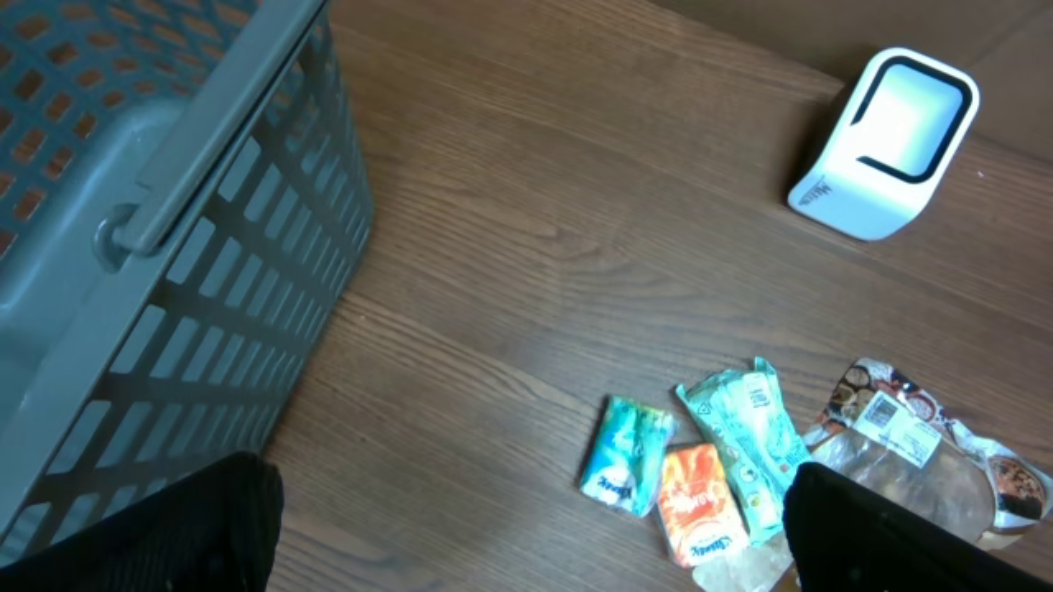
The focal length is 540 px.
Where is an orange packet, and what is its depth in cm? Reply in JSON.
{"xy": [708, 535], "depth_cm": 37.2}
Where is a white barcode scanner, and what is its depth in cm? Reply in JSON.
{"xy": [864, 189], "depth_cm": 41.2}
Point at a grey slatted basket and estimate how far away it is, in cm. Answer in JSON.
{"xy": [188, 204], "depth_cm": 16.3}
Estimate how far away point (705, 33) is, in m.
0.509
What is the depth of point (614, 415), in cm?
39.7
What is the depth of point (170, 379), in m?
0.217
